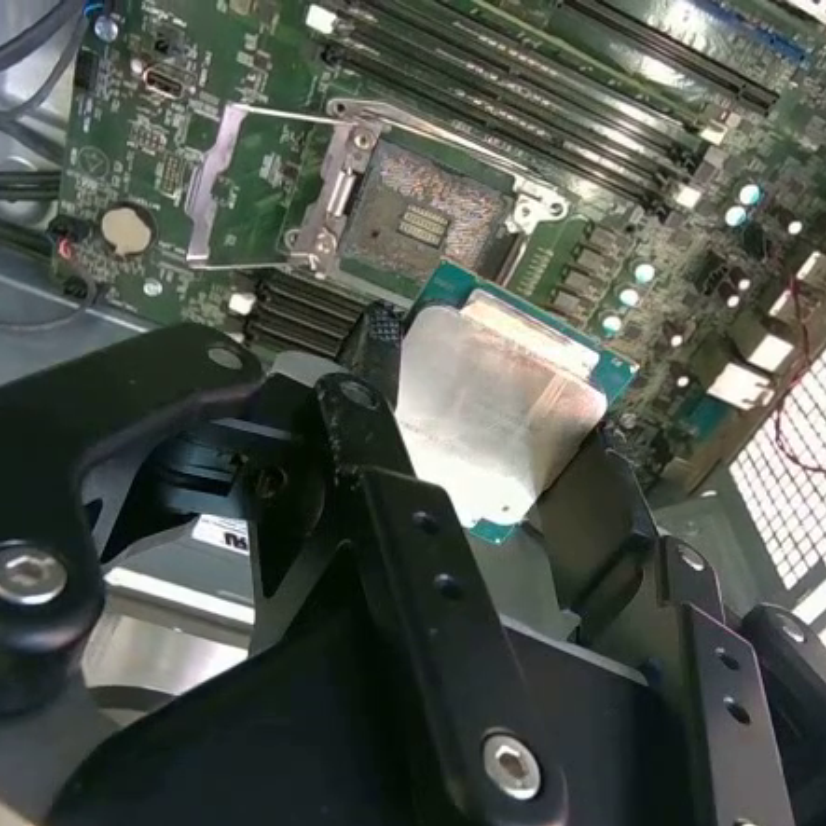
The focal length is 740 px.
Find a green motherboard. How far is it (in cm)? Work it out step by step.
Position in the image: (629, 163)
Edge pixels: (88, 42), (797, 266)
Apparent size = sqrt((797 - 88)^2 + (266 - 42)^2) = 744 px
Actual size: about 29.0 cm
Distance = focal length * actual size / apparent size = 740 * 29.0 / 744 = 28.8 cm
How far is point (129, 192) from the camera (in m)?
0.302
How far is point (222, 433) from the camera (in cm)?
10.0
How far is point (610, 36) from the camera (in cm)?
26.2
